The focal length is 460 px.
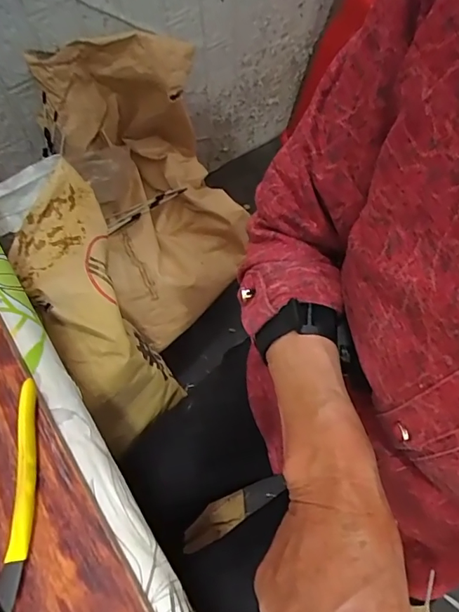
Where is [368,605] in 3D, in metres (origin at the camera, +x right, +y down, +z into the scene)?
(0.070, 0.151, 0.233)

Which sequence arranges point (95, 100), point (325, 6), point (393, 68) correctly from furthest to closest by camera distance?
point (325, 6) → point (95, 100) → point (393, 68)

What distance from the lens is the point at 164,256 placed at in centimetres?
92.1

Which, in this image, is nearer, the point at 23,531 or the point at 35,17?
the point at 23,531

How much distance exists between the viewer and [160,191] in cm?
97.3

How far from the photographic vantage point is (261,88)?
1.248 meters

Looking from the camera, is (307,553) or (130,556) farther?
(130,556)

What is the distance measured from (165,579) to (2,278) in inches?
10.91

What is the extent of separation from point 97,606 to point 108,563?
2.4 cm

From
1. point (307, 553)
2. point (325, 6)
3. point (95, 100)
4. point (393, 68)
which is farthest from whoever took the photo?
point (325, 6)

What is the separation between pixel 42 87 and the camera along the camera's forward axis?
2.484 ft

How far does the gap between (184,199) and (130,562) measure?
722mm

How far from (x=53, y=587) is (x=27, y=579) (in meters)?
0.018

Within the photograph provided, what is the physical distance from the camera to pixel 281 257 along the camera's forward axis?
1.137 ft

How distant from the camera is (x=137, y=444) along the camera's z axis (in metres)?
0.568

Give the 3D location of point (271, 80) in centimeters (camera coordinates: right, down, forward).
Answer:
(11.5, -61.3, 125.7)

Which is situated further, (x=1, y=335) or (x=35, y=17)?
(x=35, y=17)

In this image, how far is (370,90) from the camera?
25.4 centimetres

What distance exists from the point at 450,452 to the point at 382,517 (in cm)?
5.2

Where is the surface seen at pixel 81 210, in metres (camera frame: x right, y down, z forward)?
(-0.187, -0.121, 0.583)

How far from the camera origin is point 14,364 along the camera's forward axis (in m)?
0.352

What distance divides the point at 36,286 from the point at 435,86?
463mm

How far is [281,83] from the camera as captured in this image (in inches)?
50.86
